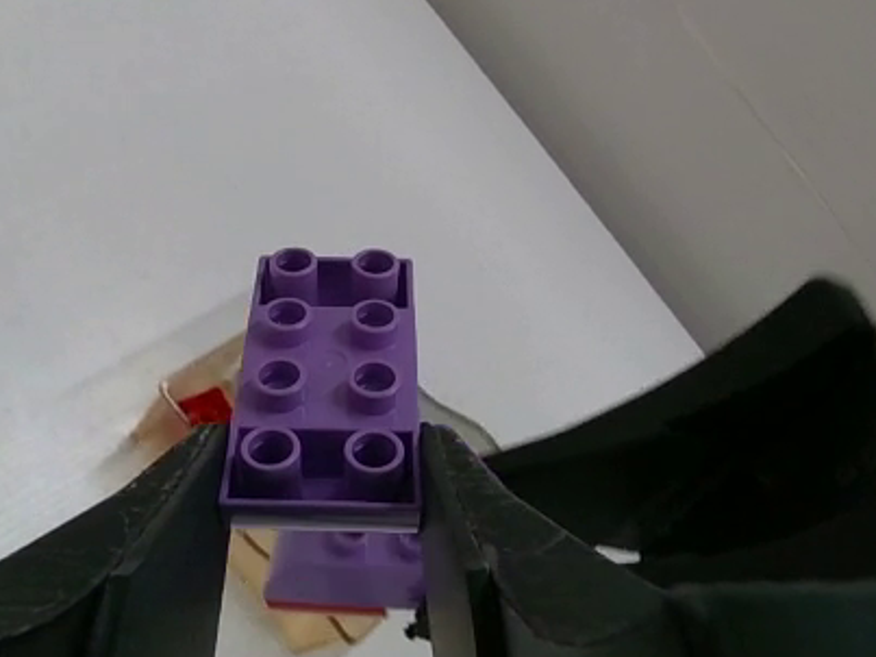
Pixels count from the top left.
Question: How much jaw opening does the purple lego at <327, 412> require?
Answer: 31 millimeters

